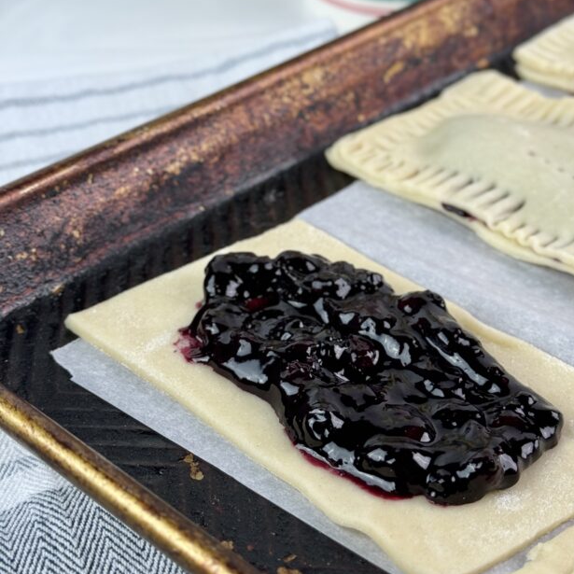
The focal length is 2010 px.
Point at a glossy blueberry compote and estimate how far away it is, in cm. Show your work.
Position in the image: (369, 377)
Edges: (205, 288), (529, 463)
Apparent size = √((529 − 205)² + (463 − 288)²) = 368 px
Physical size ≈ 7.8 cm
Depth = focal length × physical size ÷ apparent size = 2010 × 7.8 ÷ 368 = 42.6 cm
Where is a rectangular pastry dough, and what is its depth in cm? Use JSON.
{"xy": [340, 497], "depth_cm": 41.2}
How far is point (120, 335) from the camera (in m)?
0.446
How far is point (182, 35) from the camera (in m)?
0.596
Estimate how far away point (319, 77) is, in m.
0.523
